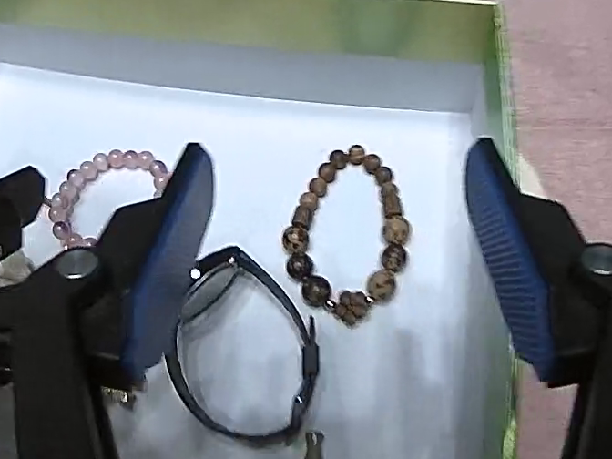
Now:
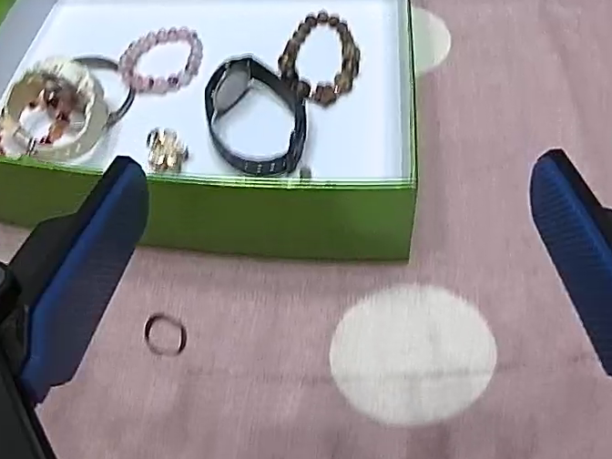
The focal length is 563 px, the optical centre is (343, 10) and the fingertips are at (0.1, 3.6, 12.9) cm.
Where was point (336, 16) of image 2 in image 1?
[377, 157]
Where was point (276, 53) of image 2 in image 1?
[281, 222]
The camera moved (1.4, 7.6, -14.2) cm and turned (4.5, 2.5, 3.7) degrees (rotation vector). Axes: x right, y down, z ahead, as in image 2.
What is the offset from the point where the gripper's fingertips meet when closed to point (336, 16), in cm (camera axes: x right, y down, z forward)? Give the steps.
In image 1: (377, 157)
Lens distortion: small
Corrected for the turn = (377, 157) rotated by (-4.5, -2.5, -3.7) degrees = (364, 203)
Parallax in y = 203 - 16 = 187 px
Pixels from centre = 203 - 10 = 193 px
Depth = (focal length * move down - pixels from centre * move ahead) / parallax = (563 * 7.6 - 193 * (-14.2)) / 187 = (4278.8 - (-2740.6)) / 187 = 7019.4 / 187 = 37.5 cm
Right of the camera = (x - centre x) * depth / focal length = (336 - 343) * 37.5 / 563 = -0.5 cm
Down from the camera = (y - centre y) * depth / focal length = (16 - 10) * 37.5 / 563 = 0.4 cm
From the fingertips = (right, down, depth) - fingertips = (-0.5, 0.4, 37.5) - (0.1, 3.6, 12.9) = (-0.6, -3.2, 24.6) cm
Between the fingers? no
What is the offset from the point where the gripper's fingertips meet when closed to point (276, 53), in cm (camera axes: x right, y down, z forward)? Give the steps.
In image 1: (281, 222)
Lens distortion: small
Corrected for the turn = (281, 222) rotated by (-4.5, -2.5, -3.7) degrees = (269, 280)
Parallax in y = 280 - 53 = 227 px
Pixels from centre = 280 - 10 = 270 px
Depth = (focal length * move down - pixels from centre * move ahead) / parallax = (563 * 7.6 - 270 * (-14.2)) / 227 = (4278.8 - (-3834)) / 227 = 8112.8 / 227 = 35.7 cm
Right of the camera = (x - centre x) * depth / focal length = (276 - 343) * 35.7 / 563 = -4.2 cm
Down from the camera = (y - centre y) * depth / focal length = (53 - 10) * 35.7 / 563 = 2.7 cm
From the fingertips = (right, down, depth) - fingertips = (-4.2, 2.7, 35.7) - (0.1, 3.6, 12.9) = (-4.3, -0.9, 22.8) cm
Between the fingers? no
